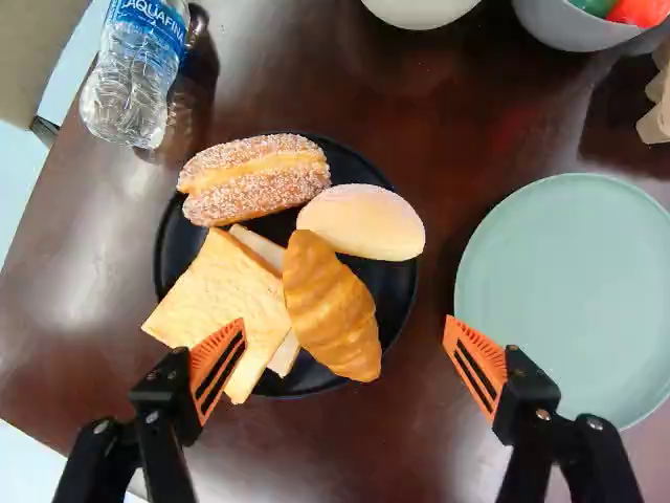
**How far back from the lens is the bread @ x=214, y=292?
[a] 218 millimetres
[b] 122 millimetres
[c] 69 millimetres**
a

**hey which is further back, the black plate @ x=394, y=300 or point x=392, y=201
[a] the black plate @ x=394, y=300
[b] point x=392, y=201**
a

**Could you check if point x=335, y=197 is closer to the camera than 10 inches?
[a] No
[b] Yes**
b

